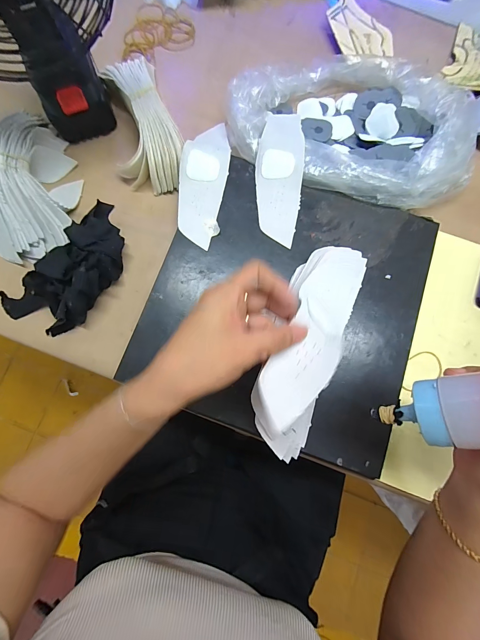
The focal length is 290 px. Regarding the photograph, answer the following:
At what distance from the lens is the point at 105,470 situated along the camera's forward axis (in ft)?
0.844

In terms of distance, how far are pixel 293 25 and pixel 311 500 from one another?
719mm

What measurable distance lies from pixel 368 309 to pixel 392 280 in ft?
0.151

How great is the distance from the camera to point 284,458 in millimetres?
289

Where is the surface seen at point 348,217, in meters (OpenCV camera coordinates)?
(0.131, -0.124, 0.354)

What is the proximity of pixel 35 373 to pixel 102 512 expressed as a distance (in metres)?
0.904

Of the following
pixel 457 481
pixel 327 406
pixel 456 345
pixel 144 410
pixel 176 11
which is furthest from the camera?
pixel 176 11

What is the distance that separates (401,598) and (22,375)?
48.62 inches

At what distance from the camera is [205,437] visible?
1.540ft

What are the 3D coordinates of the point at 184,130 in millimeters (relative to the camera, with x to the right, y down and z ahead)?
(-75, -257, 396)

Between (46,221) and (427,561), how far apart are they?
1.707 feet

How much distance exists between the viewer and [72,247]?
0.325m

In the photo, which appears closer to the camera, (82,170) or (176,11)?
(82,170)

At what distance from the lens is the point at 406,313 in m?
0.333

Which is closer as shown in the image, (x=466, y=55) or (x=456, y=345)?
(x=456, y=345)

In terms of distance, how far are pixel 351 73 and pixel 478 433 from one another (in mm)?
449

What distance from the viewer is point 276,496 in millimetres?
443

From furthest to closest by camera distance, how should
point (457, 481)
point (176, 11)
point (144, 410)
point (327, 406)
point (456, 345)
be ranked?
point (176, 11)
point (456, 345)
point (327, 406)
point (457, 481)
point (144, 410)

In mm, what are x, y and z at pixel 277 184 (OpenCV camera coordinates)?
(46, -165, 356)

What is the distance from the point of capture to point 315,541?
45.1 centimetres

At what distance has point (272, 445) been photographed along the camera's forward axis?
0.287 meters

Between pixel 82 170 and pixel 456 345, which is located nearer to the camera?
pixel 456 345

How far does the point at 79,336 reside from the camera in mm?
344
